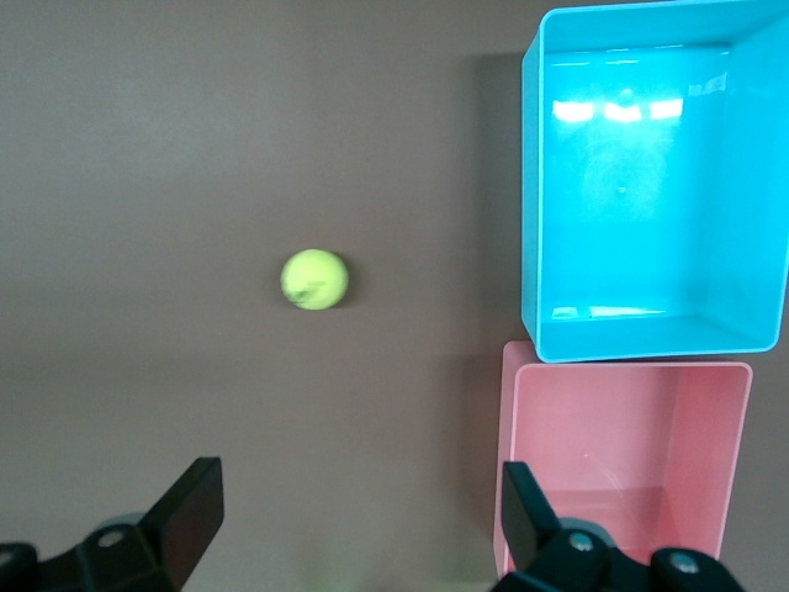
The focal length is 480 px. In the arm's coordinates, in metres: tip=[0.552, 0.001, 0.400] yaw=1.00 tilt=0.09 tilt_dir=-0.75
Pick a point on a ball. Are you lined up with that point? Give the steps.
Ball: pixel (314, 279)
Spot straight below the gripper: (390, 278)
Error right in the picture ~ -0.077 m
Error up in the picture ~ 0.010 m
Picture right, in the arm's axes = (cos(yaw), sin(yaw)) = (cos(1.00), sin(1.00)) = (0.540, 0.841)
Picture up, in the arm's axes = (-sin(yaw), cos(yaw)) = (-0.841, 0.540)
Move = error right * picture right + error up * picture up = -0.077 * (0.540, 0.841) + 0.010 * (-0.841, 0.540) = (-0.050, -0.059) m
Goal = tip + move = (0.552, 0.001) + (-0.050, -0.059) = (0.502, -0.058) m
Distance to move = sqrt((-0.050)**2 + (-0.059)**2) = 0.077 m
Lined up (within 0.02 m)? 0.077 >= 0.02, so no
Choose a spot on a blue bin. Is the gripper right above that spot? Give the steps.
Blue bin: pixel (531, 185)
Spot straight below the gripper: (390, 278)
Error right in the picture ~ 0.142 m
Error up in the picture ~ 0.102 m
Picture right, in the arm's axes = (cos(yaw), sin(yaw)) = (cos(1.00), sin(1.00)) = (0.540, 0.841)
Picture up, in the arm's axes = (-sin(yaw), cos(yaw)) = (-0.841, 0.540)
Move = error right * picture right + error up * picture up = 0.142 * (0.540, 0.841) + 0.102 * (-0.841, 0.540) = (-0.009, 0.175) m
Goal = tip + move = (0.552, 0.001) + (-0.009, 0.175) = (0.543, 0.176) m
Distance to move = sqrt((-0.009)**2 + 0.175**2) = 0.175 m
Lined up (within 0.02 m)? 0.175 >= 0.02, so no
